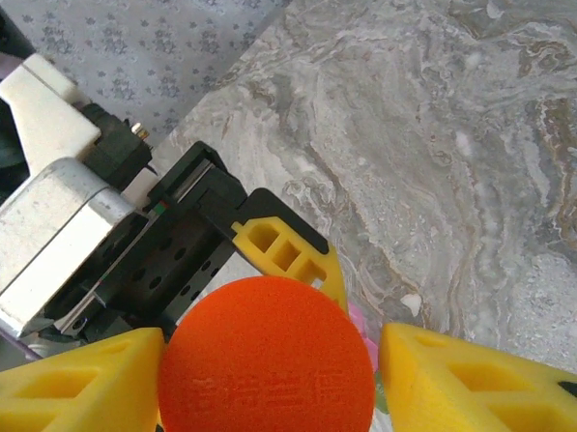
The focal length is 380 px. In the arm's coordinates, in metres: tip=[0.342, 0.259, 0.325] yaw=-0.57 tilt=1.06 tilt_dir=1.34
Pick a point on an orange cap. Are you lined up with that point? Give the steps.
Orange cap: pixel (266, 357)
Spot straight below the gripper: (273, 343)
Error right in the image ≈ 0.002 m
Error up in the image ≈ -0.005 m
Image right, in the arm's axes = (cos(yaw), sin(yaw)) = (cos(-0.57), sin(-0.57)) = (0.842, -0.540)
Image up, in the arm's axes = (-sin(yaw), cos(yaw)) = (0.540, 0.842)
Move = error right × image right + error up × image up = 0.002 × (0.842, -0.540) + (-0.005) × (0.540, 0.842) = (-0.001, -0.005) m
Goal = tip + move = (0.342, 0.259) + (-0.001, -0.005) = (0.341, 0.254) m
Distance to move = √((-0.001)² + (-0.005)²) = 0.005 m
Lined up (within 0.02 m)? 0.005 < 0.02, so yes
